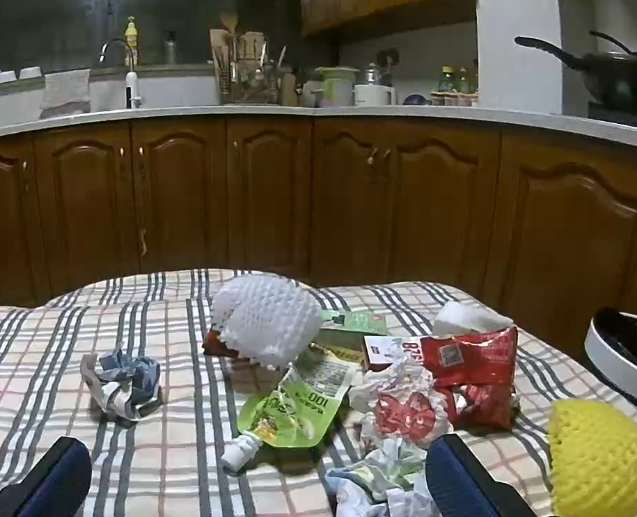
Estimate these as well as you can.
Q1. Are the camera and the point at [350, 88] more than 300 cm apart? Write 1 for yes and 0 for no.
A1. 0

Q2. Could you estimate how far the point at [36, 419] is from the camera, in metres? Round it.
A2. 0.27 m.

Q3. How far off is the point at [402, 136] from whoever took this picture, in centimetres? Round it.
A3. 124 cm.

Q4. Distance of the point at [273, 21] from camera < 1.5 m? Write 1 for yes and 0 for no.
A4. 0

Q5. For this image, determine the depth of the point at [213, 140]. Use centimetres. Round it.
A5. 152 cm.

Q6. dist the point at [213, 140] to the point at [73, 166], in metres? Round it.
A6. 0.52 m.

